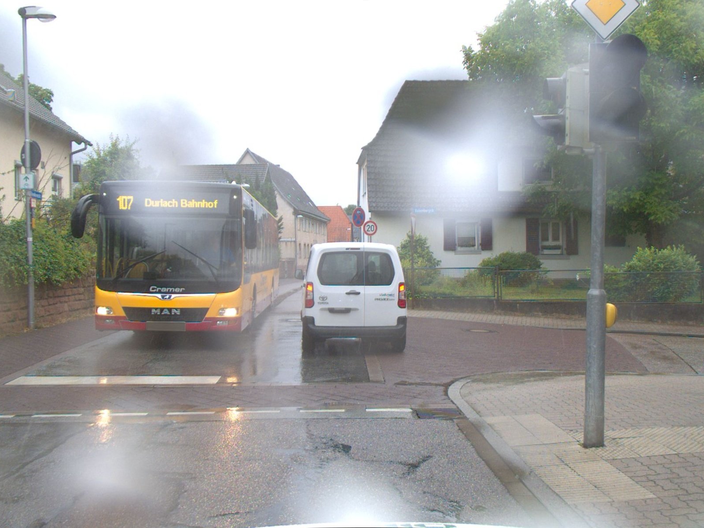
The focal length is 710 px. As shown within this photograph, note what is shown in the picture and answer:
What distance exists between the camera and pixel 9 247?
14.2 metres

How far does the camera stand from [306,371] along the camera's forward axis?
34.9ft

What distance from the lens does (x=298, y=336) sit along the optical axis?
11.5 meters

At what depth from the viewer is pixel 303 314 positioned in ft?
39.8

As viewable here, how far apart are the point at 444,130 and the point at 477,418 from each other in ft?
87.1

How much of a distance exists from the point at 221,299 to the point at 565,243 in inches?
826

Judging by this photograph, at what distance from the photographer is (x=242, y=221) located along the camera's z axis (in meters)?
12.6

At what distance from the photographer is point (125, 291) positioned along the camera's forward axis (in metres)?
12.3

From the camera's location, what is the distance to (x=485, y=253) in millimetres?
29901

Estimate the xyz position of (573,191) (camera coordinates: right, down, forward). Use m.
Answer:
(8.39, -2.63, 26.83)

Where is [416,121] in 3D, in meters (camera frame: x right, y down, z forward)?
(2.95, -6.28, 32.75)

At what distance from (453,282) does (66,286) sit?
40.5 ft

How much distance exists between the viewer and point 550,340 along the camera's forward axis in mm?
14261

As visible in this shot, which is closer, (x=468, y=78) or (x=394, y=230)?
(x=468, y=78)

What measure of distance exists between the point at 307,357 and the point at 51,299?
767 cm

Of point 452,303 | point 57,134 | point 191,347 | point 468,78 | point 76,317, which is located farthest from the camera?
point 57,134

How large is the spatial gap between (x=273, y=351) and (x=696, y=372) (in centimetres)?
680

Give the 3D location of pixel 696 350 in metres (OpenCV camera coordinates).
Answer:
(6.60, 1.57, 13.54)

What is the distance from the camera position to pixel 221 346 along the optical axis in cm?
1230

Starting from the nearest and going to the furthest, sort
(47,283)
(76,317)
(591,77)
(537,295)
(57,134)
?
(591,77)
(47,283)
(76,317)
(537,295)
(57,134)

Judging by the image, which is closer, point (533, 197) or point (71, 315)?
point (71, 315)

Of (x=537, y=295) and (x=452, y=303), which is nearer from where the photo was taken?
(x=452, y=303)

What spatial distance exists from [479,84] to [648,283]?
14550mm
